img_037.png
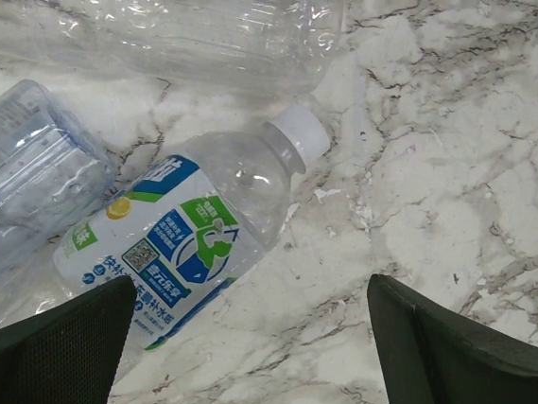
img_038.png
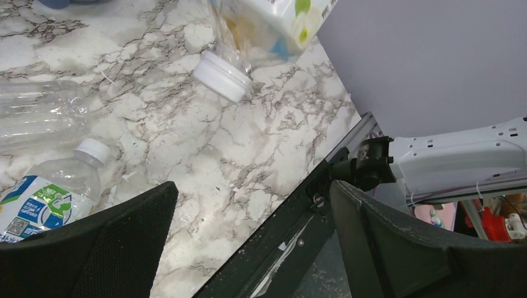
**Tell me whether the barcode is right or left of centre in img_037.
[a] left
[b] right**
[a]

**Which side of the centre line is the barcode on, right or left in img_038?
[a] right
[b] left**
[b]

